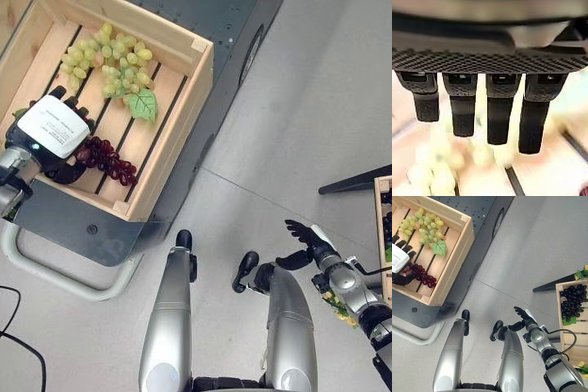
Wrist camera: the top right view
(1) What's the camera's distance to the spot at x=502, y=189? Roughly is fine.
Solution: 261mm
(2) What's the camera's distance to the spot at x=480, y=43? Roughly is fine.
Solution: 65mm
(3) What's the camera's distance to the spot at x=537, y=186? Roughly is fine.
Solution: 240mm
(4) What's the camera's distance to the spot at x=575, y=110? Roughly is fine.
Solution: 280mm
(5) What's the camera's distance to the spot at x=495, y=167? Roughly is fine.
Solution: 292mm
